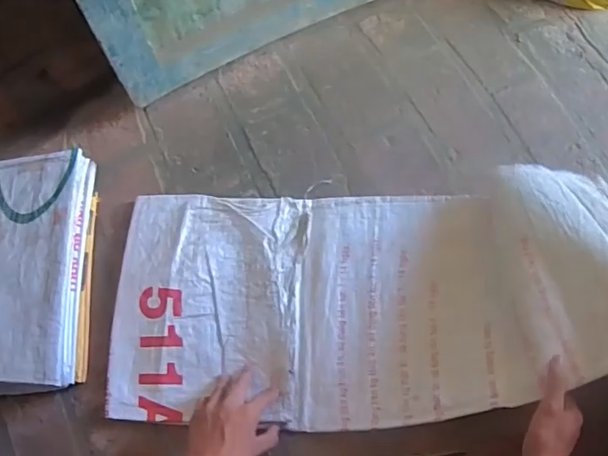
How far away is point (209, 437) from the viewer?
21.30 inches

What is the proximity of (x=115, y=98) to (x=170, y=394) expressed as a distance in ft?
1.607

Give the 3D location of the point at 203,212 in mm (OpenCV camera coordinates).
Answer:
(-141, -24, 740)

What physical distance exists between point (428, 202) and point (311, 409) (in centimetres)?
33.0

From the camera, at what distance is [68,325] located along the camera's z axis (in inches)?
25.78

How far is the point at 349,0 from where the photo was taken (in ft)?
2.773

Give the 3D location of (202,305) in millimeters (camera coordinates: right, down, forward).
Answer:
(-135, 100, 690)

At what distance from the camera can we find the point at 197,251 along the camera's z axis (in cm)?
71.5

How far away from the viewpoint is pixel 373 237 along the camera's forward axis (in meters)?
0.727

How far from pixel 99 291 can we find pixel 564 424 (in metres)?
0.629

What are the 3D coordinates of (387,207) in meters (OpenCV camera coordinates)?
(0.117, -0.030, 0.743)

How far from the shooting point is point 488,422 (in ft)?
2.011

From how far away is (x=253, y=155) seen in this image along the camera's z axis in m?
0.788

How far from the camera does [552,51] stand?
846mm

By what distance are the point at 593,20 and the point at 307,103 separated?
0.595m

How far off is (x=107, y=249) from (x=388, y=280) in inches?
16.08

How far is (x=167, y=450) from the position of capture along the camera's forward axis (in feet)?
2.090
